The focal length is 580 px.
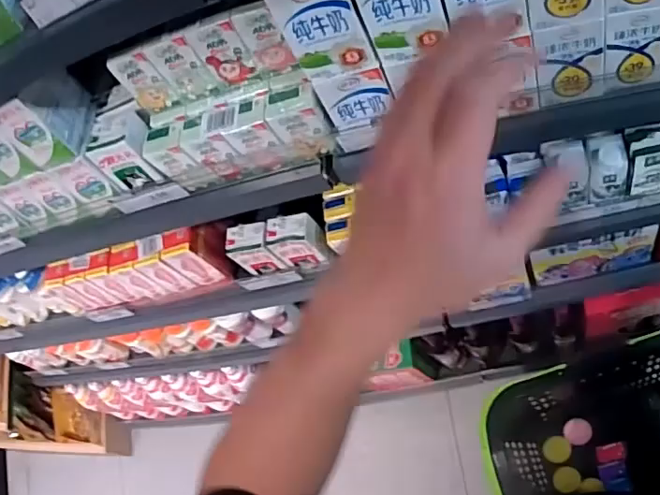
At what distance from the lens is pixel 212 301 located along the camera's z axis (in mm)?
973

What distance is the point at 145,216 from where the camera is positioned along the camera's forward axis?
75.1 cm

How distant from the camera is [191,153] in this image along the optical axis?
56.9cm

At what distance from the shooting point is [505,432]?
3.455 feet

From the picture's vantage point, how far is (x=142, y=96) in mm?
559

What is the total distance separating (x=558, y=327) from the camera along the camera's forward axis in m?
1.097

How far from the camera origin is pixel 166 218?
0.776 meters

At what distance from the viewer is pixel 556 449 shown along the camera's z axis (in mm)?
1177

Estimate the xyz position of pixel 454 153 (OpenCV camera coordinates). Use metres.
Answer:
(0.054, -0.041, 0.247)

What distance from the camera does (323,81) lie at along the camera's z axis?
0.497 m
